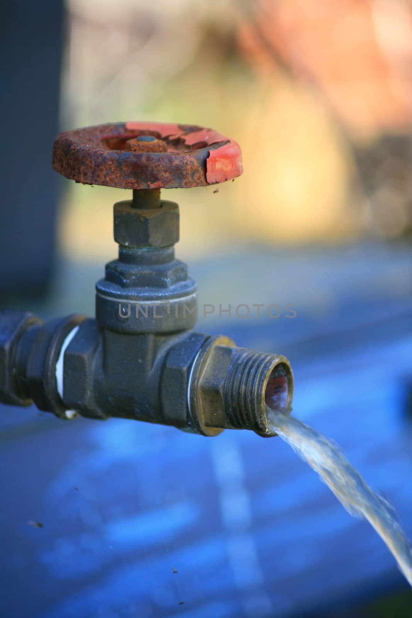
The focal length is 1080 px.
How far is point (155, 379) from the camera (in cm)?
37.8
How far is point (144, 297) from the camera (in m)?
0.367
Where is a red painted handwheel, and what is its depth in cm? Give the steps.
Pixel: (147, 156)
Edges: (54, 154), (239, 158)
Apparent size = sqrt((239 - 54)^2 + (158 - 154)^2) = 185 px
Real size ≈ 5.9 cm
Distance from the camera = focal length * real size / apparent size = 1080 * 5.9 / 185 = 34.4 cm
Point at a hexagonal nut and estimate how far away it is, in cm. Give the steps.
Pixel: (81, 370)
Edges: (81, 414), (85, 320)
Apparent size = sqrt((85 - 81)^2 + (414 - 320)^2) = 94 px
Real size ≈ 3.4 cm
Distance from the camera = focal length * real size / apparent size = 1080 * 3.4 / 94 = 39.1 cm
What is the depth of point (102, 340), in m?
0.391
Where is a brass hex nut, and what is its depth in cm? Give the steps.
Pixel: (146, 225)
Edges: (114, 224), (178, 225)
Apparent size = sqrt((178 - 114)^2 + (225 - 224)^2) = 64 px
Real size ≈ 2.2 cm
Distance from the camera = focal length * real size / apparent size = 1080 * 2.2 / 64 = 37.1 cm
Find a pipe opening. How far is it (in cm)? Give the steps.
Pixel: (277, 389)
Edges: (276, 410), (279, 363)
Apparent size = sqrt((279 - 276)^2 + (410 - 363)^2) = 47 px
Real size ≈ 1.7 cm
Distance from the camera = focal length * real size / apparent size = 1080 * 1.7 / 47 = 39.1 cm
